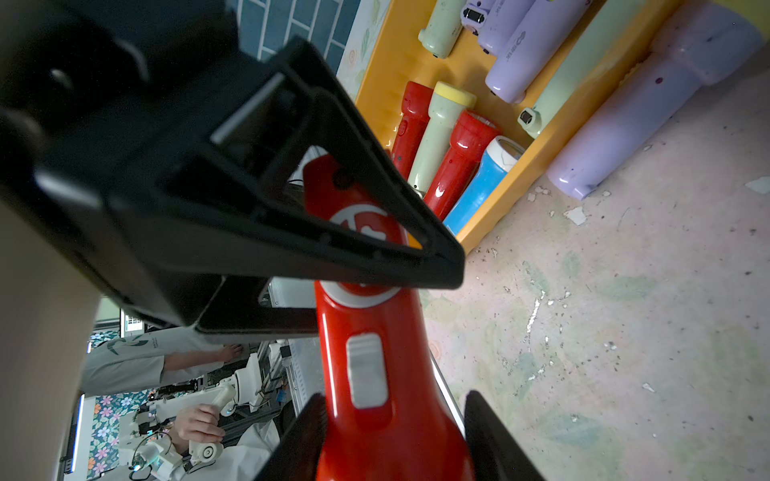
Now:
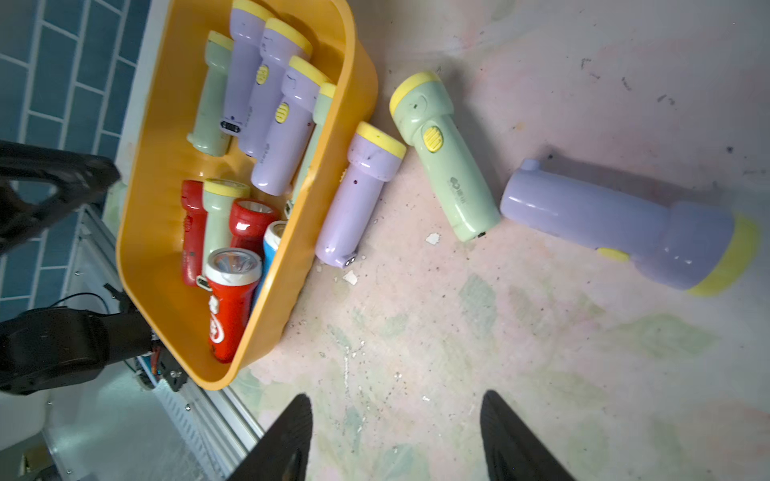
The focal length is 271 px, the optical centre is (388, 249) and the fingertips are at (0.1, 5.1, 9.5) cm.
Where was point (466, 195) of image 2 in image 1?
out of view
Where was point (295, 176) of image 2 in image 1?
[534, 81]
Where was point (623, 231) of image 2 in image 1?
out of view
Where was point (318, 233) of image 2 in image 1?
[559, 152]
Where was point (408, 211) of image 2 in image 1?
[723, 136]
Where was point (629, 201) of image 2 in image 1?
out of view
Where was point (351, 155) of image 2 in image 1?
[670, 37]
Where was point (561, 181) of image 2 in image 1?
out of view
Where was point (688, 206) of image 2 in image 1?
out of view
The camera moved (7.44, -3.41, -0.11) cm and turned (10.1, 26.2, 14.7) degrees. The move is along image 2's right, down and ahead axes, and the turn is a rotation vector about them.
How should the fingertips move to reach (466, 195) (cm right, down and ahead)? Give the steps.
Same point in image 1: out of view, so can't triangulate
Depth ≈ 19.4 cm
Right of the camera ≈ 5.6 cm
Down from the camera ≈ -3.6 cm
Offset = (right, down, depth) - fingertips = (5.6, -3.6, 19.4) - (0.1, 5.1, 9.5) = (5.5, -8.7, 9.9) cm
If I closed now, would that point be between the fingertips? no
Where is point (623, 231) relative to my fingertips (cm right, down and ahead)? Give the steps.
Same point in image 1: out of view, so can't triangulate
Depth ≈ 16.3 cm
Right of the camera = (x - centre x) × depth / focal length = (623 - 388) × 16.3 / 271 = 14.1 cm
Down from the camera = (y - centre y) × depth / focal length = (231 - 249) × 16.3 / 271 = -1.1 cm
Offset = (right, down, depth) - fingertips = (14.1, -1.1, 16.3) - (0.1, 5.1, 9.5) = (14.0, -6.2, 6.8) cm
If I closed now, would that point be between the fingertips? no
